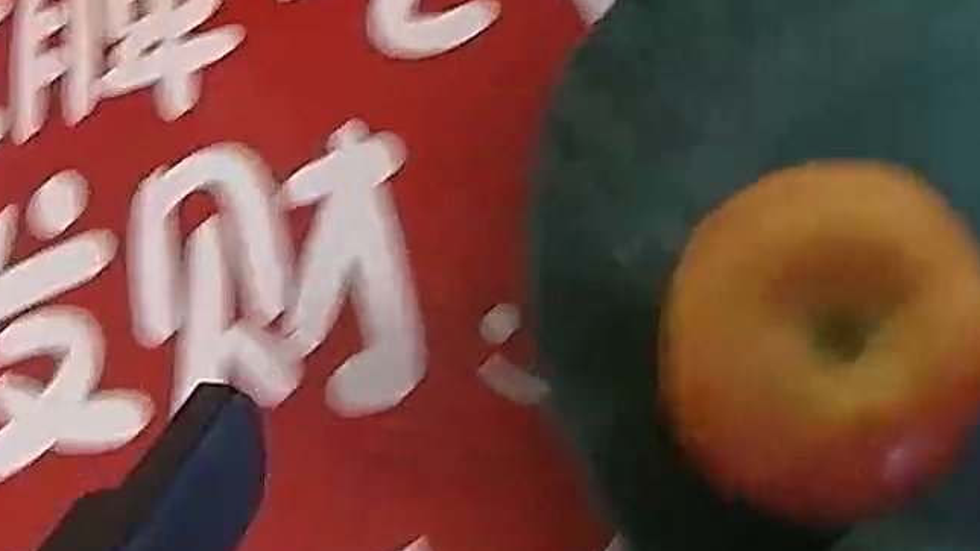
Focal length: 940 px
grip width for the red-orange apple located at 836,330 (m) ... 0.07
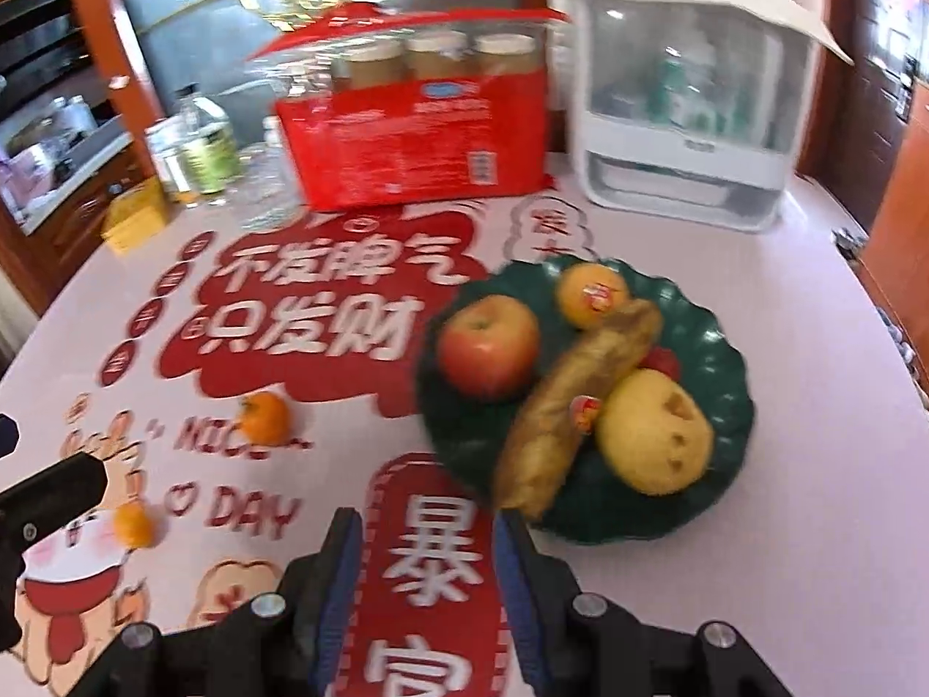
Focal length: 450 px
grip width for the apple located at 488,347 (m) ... 0.06
